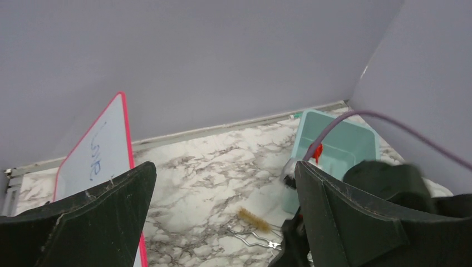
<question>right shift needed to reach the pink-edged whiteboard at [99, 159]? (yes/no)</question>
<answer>no</answer>
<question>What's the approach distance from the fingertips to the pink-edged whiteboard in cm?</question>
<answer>19.2</answer>
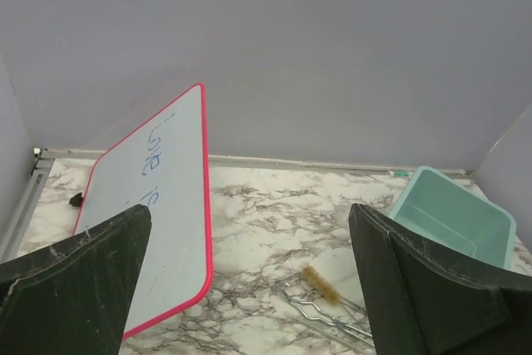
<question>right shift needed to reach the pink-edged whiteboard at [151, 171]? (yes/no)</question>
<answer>no</answer>
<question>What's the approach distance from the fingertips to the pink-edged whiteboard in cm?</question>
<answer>26.6</answer>
